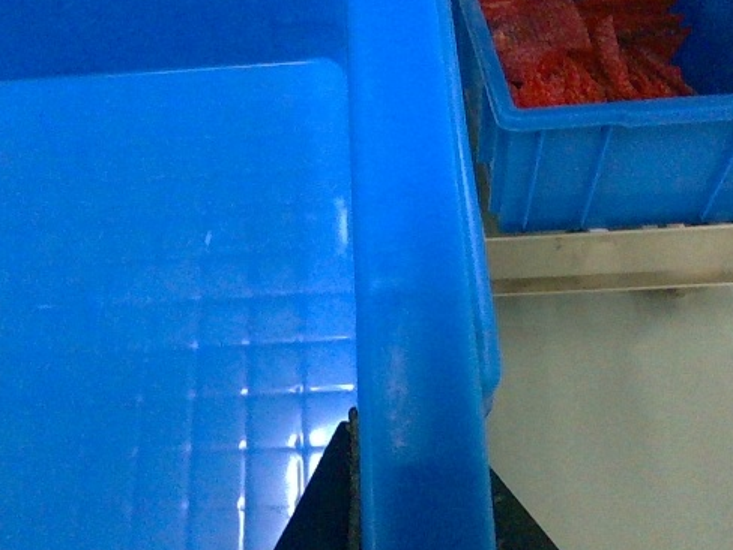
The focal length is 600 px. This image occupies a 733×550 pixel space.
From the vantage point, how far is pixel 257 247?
0.268 metres

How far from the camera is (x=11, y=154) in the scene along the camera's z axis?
0.289 metres

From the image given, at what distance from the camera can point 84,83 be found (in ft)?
0.999

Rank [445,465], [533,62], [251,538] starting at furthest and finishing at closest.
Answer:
[533,62], [251,538], [445,465]

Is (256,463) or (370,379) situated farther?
(256,463)

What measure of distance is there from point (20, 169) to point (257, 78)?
0.125 metres

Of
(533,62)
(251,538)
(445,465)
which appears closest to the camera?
(445,465)

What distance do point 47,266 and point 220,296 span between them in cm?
8.3

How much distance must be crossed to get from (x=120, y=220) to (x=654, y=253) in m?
0.654

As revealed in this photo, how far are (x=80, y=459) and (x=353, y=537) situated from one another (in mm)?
198

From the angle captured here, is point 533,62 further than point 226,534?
Yes

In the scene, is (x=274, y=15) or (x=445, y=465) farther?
(x=274, y=15)

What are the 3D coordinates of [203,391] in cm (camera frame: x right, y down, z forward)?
(-6.6, 4.7, 24.0)

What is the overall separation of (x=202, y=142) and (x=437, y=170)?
0.739ft

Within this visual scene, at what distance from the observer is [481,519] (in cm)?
7.0

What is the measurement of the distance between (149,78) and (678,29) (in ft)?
2.805

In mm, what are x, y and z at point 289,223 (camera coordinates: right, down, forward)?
(-35, -23, 272)

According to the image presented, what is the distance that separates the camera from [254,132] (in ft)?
0.952

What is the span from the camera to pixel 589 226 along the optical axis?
0.731 meters

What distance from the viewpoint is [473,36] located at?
710 mm

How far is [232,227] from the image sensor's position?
272mm

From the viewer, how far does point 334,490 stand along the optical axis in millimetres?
76

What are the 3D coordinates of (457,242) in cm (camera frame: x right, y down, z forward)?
(1.2, -0.4, 8.4)
